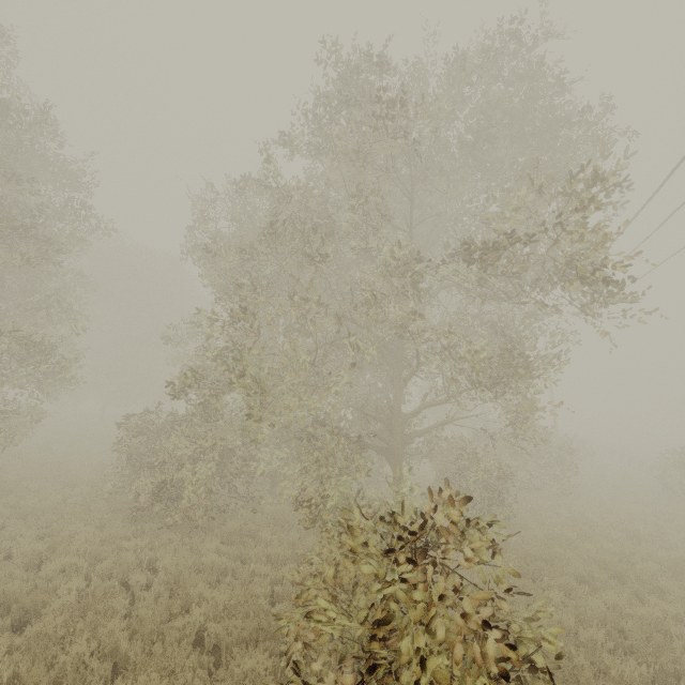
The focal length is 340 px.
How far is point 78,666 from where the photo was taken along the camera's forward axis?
5180 mm

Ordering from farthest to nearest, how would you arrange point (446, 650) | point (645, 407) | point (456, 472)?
1. point (645, 407)
2. point (456, 472)
3. point (446, 650)

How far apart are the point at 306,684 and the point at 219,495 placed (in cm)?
1013

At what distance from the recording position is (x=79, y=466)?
52.1 ft

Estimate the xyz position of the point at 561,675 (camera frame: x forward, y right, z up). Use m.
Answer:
(5.59, 3.57, -5.45)

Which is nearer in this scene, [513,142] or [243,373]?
[243,373]

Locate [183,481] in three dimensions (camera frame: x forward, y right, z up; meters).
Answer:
(10.37, -4.81, -4.20)

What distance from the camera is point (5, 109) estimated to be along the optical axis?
9086 millimetres

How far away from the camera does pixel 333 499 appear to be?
24.3 ft

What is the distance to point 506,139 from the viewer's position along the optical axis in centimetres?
998

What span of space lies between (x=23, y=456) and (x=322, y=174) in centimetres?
1924

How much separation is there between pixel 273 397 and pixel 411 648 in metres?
5.88

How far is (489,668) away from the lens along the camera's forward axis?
2.45 meters

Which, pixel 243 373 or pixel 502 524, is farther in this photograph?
pixel 243 373

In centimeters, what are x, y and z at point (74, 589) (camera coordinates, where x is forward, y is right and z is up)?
(675, -528, -486)

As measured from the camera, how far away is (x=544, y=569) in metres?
9.52

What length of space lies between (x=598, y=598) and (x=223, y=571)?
917 cm

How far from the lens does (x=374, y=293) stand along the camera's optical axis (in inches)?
301

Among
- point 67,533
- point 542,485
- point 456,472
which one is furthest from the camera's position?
point 542,485

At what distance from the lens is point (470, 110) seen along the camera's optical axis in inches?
405

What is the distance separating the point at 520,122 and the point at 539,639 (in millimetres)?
12481

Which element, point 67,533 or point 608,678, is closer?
point 608,678
